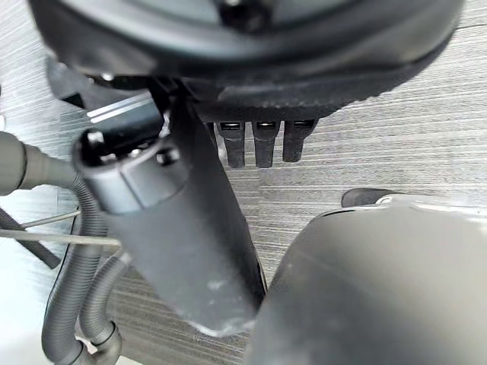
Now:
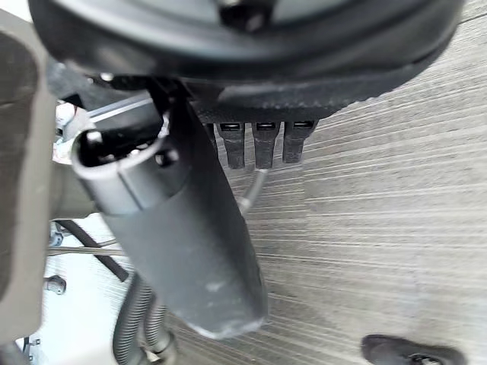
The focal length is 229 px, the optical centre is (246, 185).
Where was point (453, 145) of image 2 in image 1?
[390, 147]
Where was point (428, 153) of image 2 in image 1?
[369, 153]
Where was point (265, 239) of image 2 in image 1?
hidden
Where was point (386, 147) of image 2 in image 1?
[335, 143]
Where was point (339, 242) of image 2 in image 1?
[287, 229]
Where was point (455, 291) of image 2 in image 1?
hidden
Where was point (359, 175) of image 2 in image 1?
[310, 167]
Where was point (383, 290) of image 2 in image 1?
hidden
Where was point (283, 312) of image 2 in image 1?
hidden
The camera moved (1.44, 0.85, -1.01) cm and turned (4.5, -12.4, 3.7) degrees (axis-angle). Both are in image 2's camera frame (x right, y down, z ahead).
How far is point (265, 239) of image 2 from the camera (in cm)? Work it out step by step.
Match in image 1: hidden, so can't triangulate
Depth: about 74.1 cm
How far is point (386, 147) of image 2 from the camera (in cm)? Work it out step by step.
Match in image 1: (335, 143)
Lens distortion: small
With the camera's turn undone = (335, 143) rotated by (-4.5, 12.4, -3.7) degrees = (394, 150)
Disparity in x = 394 - 386 = 8 px, too small to triangulate
Depth: about 56.3 cm
